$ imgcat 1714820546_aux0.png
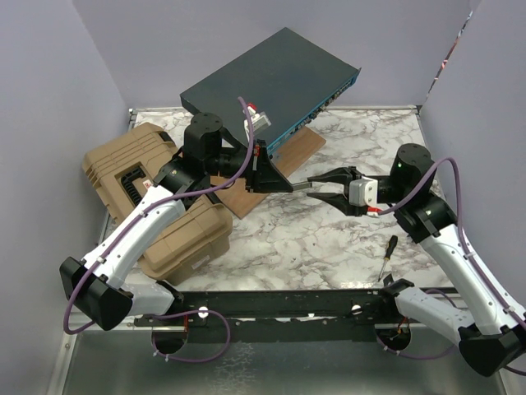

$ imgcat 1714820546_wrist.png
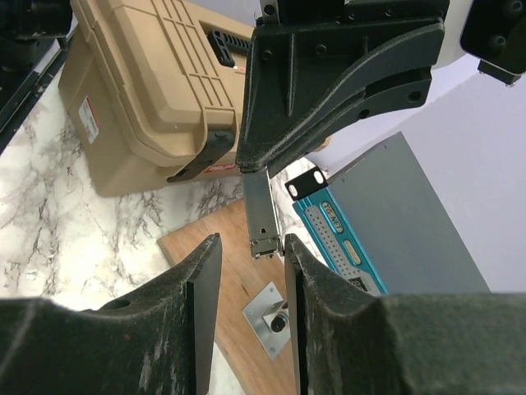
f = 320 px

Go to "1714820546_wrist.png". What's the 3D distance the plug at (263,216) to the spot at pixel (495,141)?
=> around 0.756 metres
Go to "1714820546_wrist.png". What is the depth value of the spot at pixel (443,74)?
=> around 0.786 metres
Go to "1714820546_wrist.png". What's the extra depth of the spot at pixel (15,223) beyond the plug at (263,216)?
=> around 0.240 metres
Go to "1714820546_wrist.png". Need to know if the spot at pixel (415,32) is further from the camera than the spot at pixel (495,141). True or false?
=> false
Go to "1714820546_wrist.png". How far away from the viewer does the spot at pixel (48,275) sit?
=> around 0.385 metres
